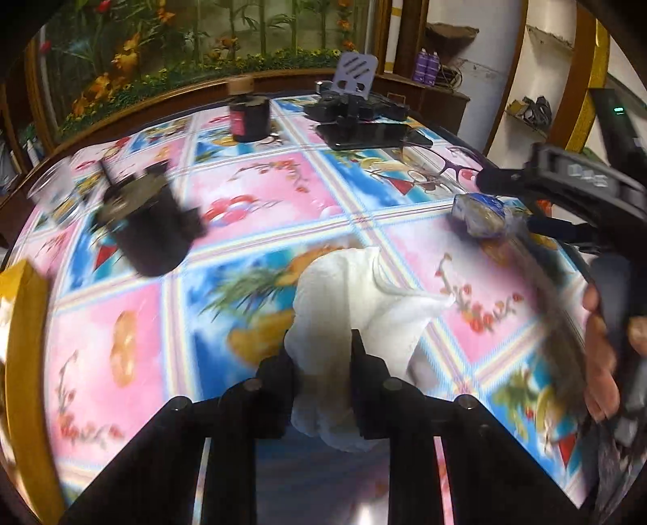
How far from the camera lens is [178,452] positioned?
0.148 ft

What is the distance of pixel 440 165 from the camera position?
28.1cm

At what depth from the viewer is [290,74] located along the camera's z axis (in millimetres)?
887

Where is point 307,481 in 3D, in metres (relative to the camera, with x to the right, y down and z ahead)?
(-0.007, 0.102, 0.088)

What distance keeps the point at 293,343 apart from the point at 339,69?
381mm

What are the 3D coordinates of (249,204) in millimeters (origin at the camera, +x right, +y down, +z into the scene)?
(-64, -58, 205)

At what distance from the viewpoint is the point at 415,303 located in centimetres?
13.2

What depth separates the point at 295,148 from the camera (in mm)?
277

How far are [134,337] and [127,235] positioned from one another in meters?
0.066

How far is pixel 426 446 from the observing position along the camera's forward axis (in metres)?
0.047

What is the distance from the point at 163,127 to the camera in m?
0.367

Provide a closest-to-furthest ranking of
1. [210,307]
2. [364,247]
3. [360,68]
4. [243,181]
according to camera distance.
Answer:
1. [210,307]
2. [364,247]
3. [243,181]
4. [360,68]

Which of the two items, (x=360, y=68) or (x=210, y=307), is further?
(x=360, y=68)

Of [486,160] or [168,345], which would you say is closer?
[168,345]

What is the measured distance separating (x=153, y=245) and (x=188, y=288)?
0.125 ft

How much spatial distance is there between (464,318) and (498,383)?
0.052 m

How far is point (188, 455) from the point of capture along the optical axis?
0.162ft
